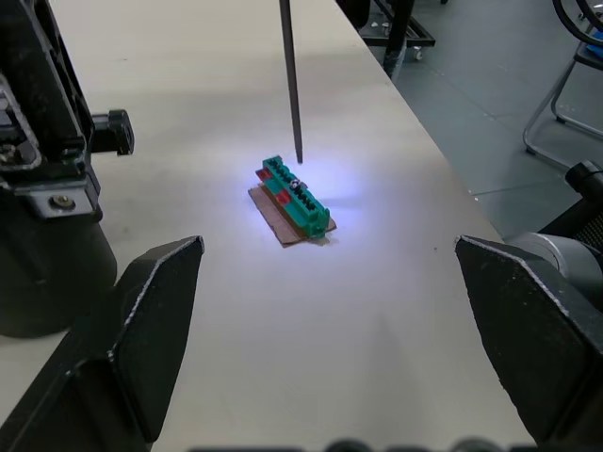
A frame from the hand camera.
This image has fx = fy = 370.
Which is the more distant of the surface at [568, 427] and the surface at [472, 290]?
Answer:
The surface at [472, 290].
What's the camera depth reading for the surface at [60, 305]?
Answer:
12.1 centimeters.
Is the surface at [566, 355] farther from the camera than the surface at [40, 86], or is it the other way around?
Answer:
The surface at [40, 86].
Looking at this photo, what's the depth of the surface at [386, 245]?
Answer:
17.1 centimeters.
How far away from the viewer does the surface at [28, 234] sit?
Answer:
9.6 centimeters.
